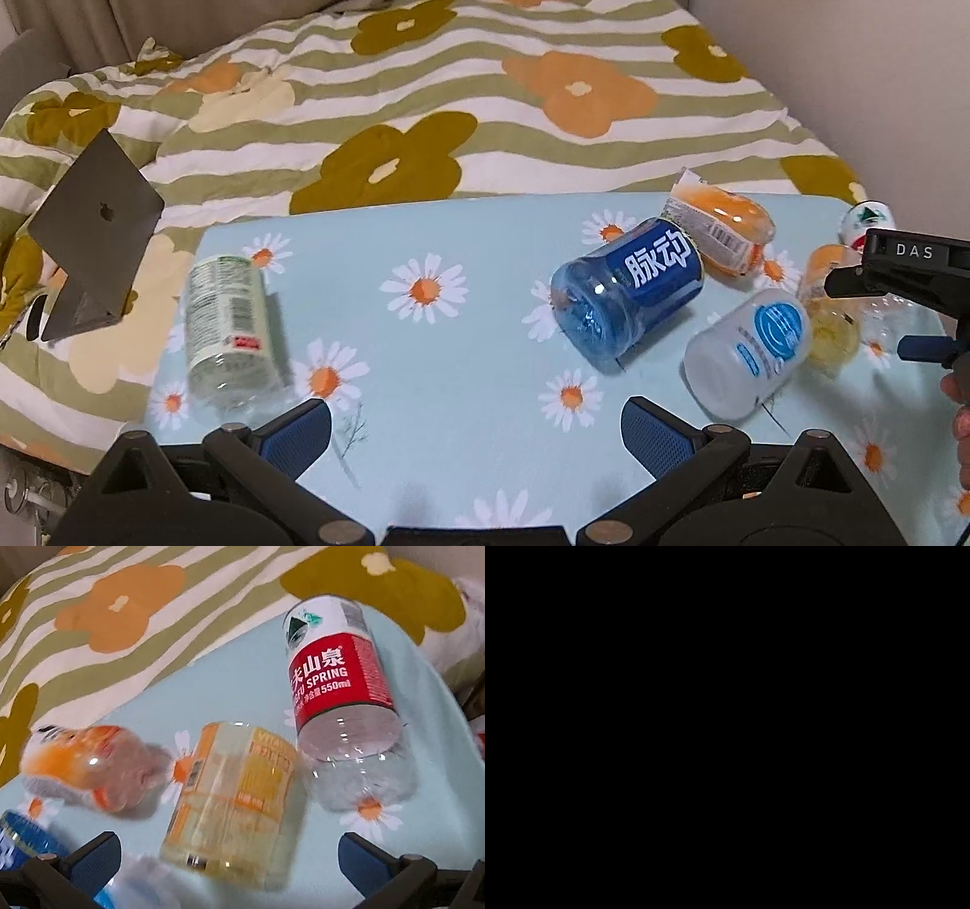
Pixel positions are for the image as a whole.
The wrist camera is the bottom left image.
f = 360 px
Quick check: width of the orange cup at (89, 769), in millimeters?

Around 55mm, I'd say.

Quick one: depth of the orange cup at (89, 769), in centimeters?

21.0cm from the camera.

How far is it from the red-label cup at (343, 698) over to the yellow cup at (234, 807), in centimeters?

Around 7.7cm.

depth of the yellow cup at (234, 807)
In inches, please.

About 6.6in from the camera.

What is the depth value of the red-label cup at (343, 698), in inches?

6.7in from the camera.

